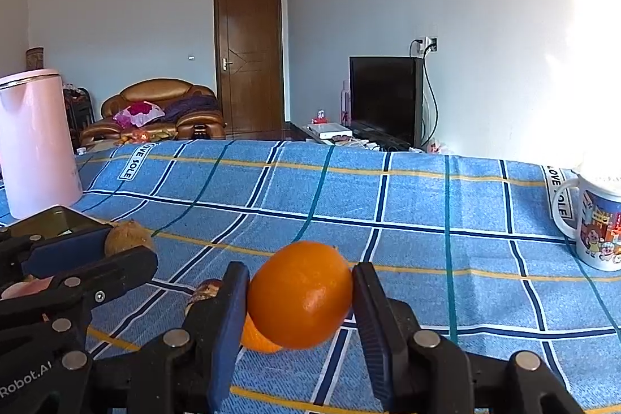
The real width of the orange at x=301, y=293 is roughly 0.037 m.
The range from the camera to the orange at x=301, y=293 is 0.105 m.
